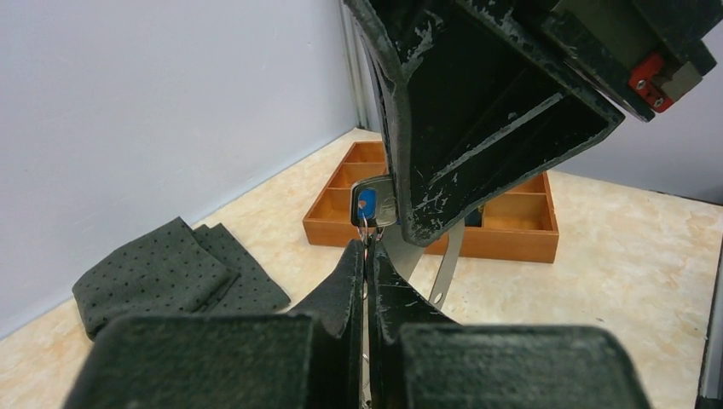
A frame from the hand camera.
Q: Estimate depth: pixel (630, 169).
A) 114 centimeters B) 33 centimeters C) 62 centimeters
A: C
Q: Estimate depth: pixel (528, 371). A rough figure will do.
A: 3 centimeters
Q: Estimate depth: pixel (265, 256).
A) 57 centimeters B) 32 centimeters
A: A
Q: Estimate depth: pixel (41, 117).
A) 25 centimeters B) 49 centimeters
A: B
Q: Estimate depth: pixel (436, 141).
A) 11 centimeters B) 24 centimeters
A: A
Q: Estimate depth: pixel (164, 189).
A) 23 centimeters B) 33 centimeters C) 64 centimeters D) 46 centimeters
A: C
